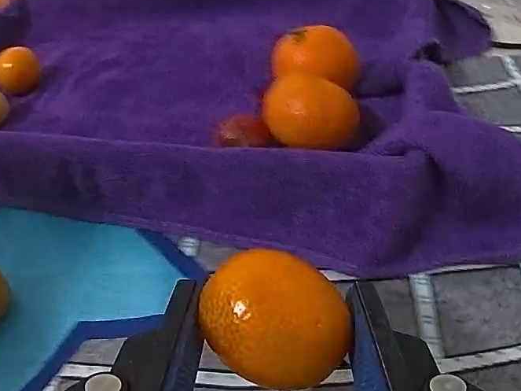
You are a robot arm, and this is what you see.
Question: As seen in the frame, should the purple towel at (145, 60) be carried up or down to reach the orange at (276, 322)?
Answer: Down.

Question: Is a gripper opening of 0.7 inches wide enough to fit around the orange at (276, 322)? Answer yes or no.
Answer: No.

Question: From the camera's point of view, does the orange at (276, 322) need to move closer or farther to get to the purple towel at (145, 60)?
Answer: Farther.

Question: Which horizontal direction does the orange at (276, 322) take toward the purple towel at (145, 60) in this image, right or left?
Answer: Left.

